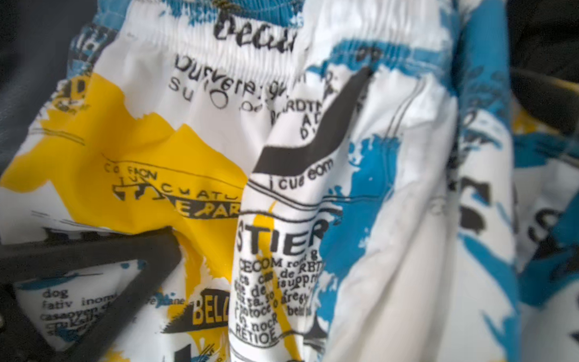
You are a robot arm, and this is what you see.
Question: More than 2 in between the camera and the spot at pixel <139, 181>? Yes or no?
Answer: yes

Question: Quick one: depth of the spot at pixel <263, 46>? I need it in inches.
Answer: 4.6 in

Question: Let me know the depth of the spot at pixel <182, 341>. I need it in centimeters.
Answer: 12.8 cm

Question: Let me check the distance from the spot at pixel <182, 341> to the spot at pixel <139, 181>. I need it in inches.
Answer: 2.9 in

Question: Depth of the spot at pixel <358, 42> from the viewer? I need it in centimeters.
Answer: 7.5 cm

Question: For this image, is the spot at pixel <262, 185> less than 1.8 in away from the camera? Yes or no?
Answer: no

